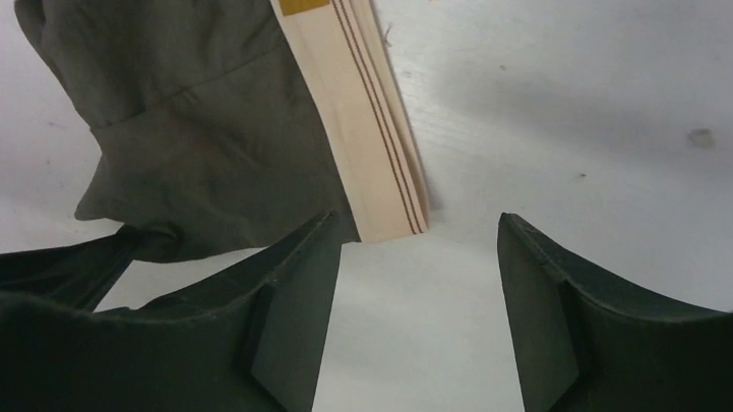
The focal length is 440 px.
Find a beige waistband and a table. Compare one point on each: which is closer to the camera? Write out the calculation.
Beige waistband: at (350, 97), depth ≈ 21.9 cm
Table: at (629, 76), depth ≈ 18.7 cm
Depths: 18.7 < 21.9
Closer to the camera: table
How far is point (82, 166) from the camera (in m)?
0.281
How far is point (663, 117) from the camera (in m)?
0.191
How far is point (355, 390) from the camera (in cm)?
31.5
